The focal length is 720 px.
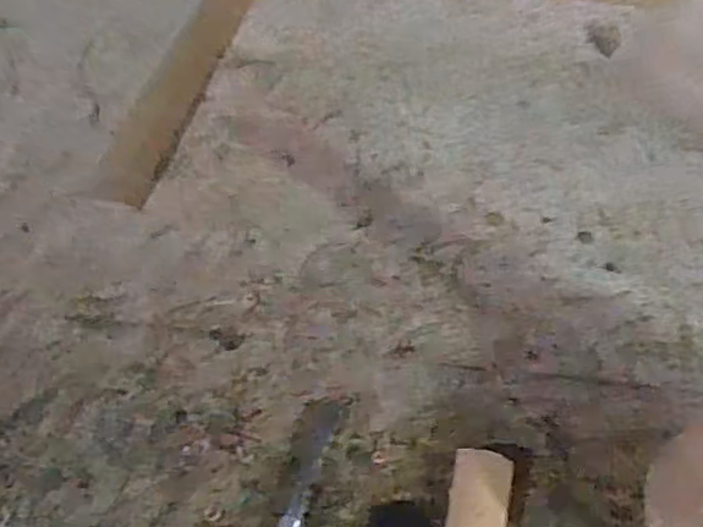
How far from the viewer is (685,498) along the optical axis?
1.248ft

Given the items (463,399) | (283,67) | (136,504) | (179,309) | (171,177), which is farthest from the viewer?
(283,67)

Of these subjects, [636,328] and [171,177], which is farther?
[171,177]

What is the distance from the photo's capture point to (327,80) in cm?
65.3

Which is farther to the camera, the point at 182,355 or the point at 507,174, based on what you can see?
the point at 507,174

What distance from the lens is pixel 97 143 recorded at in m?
0.597

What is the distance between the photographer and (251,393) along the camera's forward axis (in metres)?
0.444

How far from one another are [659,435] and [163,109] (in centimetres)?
46.2

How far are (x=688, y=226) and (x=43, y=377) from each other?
459mm

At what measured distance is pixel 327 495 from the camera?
15.72 inches

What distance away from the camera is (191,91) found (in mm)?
644

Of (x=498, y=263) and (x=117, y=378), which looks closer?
(x=117, y=378)

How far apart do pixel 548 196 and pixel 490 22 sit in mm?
230

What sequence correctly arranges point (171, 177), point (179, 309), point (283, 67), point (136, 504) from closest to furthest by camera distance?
point (136, 504) → point (179, 309) → point (171, 177) → point (283, 67)

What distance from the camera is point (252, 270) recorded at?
1.680 ft

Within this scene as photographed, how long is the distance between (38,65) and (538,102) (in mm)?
441

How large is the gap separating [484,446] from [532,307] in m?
0.114

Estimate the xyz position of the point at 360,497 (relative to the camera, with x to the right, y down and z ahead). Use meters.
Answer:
(0.005, 0.130, 0.400)

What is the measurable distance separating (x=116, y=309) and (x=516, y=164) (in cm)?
32.2

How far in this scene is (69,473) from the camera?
41.5 centimetres

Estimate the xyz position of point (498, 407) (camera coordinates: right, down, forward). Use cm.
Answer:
(9.0, 8.9, 43.5)

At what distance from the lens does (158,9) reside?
740mm

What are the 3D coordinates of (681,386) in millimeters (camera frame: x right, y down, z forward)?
(209, 78, 437)
